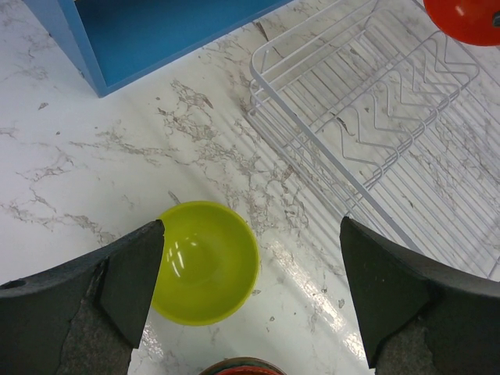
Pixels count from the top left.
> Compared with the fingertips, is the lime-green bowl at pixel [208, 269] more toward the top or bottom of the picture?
bottom
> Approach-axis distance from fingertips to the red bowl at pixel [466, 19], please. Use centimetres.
25.7 cm
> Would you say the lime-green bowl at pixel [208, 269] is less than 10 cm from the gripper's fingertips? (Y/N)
N
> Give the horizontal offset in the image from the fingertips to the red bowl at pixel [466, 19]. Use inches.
right: 8.8 in
